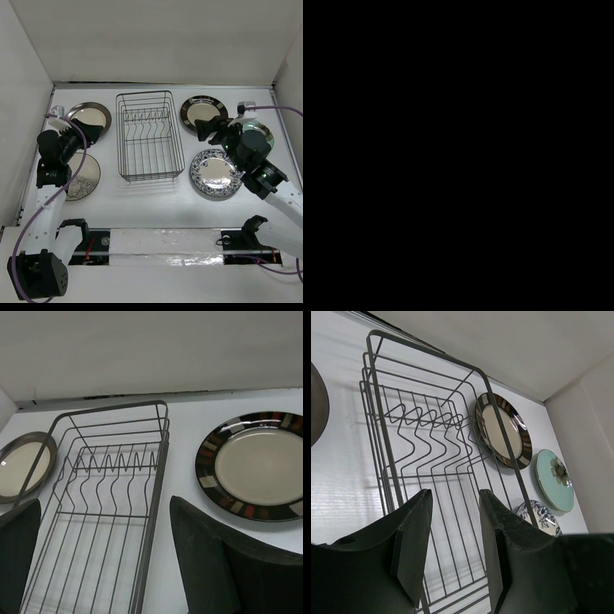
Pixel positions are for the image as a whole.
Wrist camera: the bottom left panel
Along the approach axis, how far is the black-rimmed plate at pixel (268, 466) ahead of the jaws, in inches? Something like 8.4 in.
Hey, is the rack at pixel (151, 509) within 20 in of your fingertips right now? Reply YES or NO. YES
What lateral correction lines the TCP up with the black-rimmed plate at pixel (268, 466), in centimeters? 26.5 cm to the right or so.
